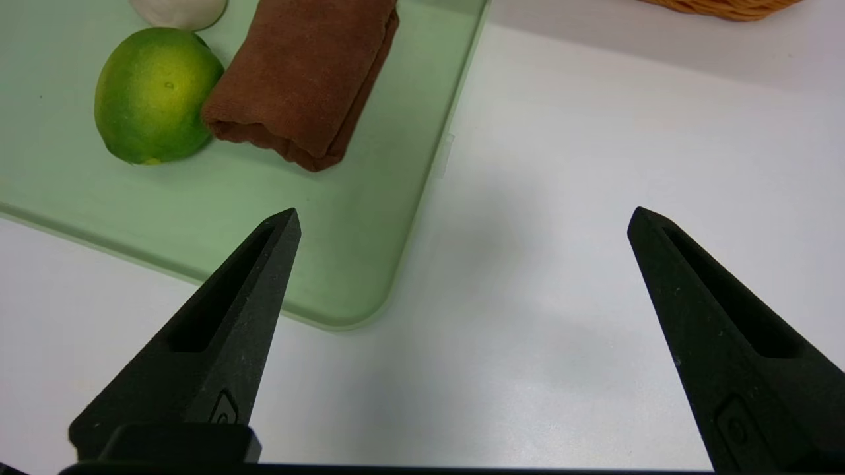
If the green fruit near x=162, y=70 were shoved to the right across the picture, would it head toward the edge or the middle?
the middle
Turn this picture through a full turn: is the green fruit near x=162, y=70 then on the right or left of it?
left
